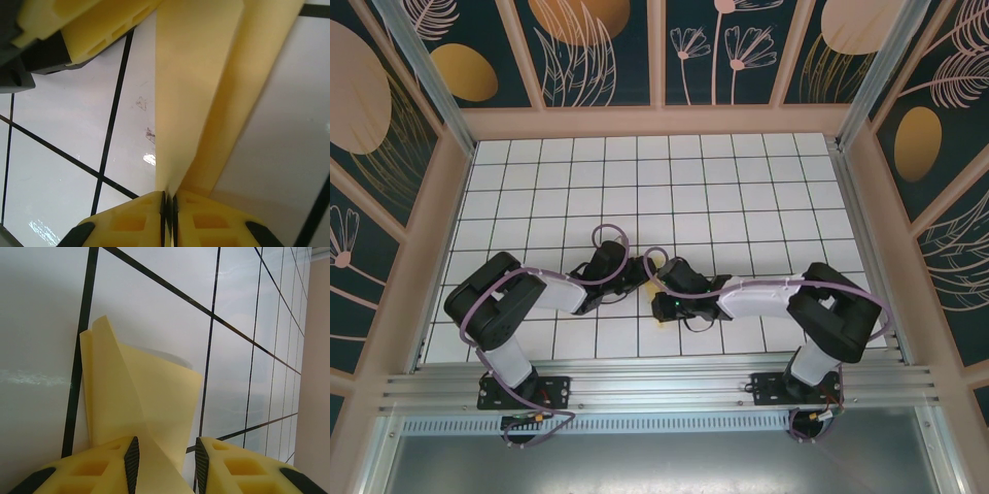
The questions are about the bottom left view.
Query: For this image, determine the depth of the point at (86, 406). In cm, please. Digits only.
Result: 8.2
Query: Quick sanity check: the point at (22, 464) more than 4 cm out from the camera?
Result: Yes.
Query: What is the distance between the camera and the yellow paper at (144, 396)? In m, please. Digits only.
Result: 0.119
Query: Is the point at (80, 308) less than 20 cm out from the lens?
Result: Yes.
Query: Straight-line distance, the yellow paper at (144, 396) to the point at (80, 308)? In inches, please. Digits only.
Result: 2.4
